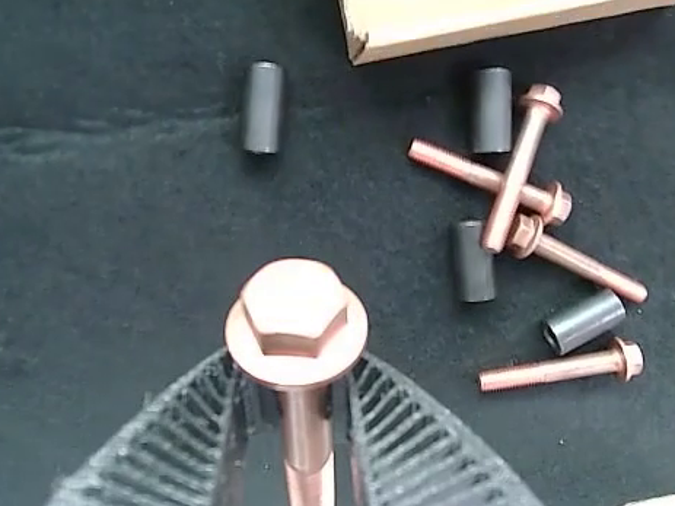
What is the depth value of the spot at pixel (400, 365) in centimeters? A rough figure will do. Digits only.
=> 29
The spot at pixel (422, 166) to the lone sleeve at (261, 108), how far in centimeters? A rough figure will do. Digits only.
=> 7
Check whether the spot at pixel (228, 422) lies at a greater depth than the lone sleeve at (261, 108). Return a boolean.
=> false
Depth to the spot at pixel (112, 177), please. Report lengths in centimeters. A rough figure will do. Digits only.
=> 28
Straight-line distance, the spot at pixel (400, 365) to the spot at pixel (228, 422) in centimeters? A rough figure will do. Digits only.
=> 20
